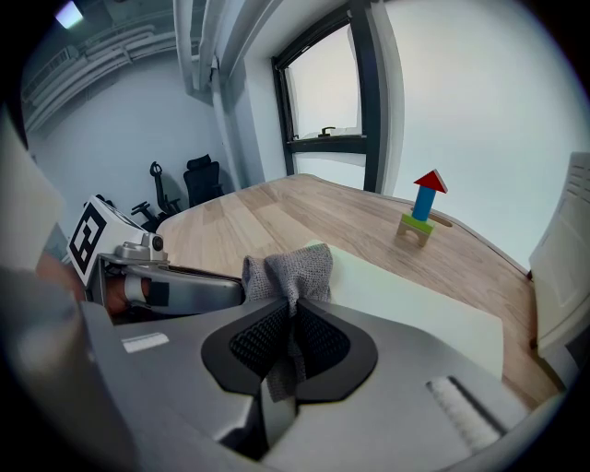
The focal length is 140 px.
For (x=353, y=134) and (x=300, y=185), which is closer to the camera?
(x=300, y=185)

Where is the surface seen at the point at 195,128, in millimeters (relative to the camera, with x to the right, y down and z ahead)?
(-1312, -1365, 1349)

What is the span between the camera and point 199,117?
1.30 metres

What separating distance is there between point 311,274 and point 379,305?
0.199 feet

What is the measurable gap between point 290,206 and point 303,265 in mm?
322

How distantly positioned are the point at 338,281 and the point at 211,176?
1904 mm

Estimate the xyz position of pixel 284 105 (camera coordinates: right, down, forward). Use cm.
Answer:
(-9.6, -111.6, 97.7)

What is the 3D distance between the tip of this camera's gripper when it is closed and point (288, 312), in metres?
0.01

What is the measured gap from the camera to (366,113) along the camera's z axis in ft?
1.64

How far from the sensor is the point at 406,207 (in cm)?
32.8

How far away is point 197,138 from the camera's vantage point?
142.1 centimetres

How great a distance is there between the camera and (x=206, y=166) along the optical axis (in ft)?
4.86

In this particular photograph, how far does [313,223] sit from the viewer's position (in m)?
0.32

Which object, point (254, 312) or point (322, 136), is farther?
point (322, 136)

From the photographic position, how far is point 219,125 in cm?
127.6

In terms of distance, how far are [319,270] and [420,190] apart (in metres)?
0.23

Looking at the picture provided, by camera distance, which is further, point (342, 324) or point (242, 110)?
point (242, 110)

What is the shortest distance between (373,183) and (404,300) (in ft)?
2.36

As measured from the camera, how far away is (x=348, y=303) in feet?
0.33

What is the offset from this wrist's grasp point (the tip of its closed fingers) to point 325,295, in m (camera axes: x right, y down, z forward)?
(0.034, 0.003, 0.008)

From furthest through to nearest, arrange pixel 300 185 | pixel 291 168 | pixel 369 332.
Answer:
1. pixel 291 168
2. pixel 300 185
3. pixel 369 332

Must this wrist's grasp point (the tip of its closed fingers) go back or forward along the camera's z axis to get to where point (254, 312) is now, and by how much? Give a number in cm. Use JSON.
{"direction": "back", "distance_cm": 3.1}

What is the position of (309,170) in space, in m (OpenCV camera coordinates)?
(0.125, -0.551, 1.175)

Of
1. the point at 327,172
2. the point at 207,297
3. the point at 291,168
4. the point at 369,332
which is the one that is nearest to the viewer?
the point at 369,332

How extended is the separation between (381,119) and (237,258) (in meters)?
0.78

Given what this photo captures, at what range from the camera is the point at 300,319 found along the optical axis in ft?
0.32

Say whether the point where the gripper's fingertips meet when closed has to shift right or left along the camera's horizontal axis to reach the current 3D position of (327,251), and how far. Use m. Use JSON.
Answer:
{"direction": "right", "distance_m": 0.037}
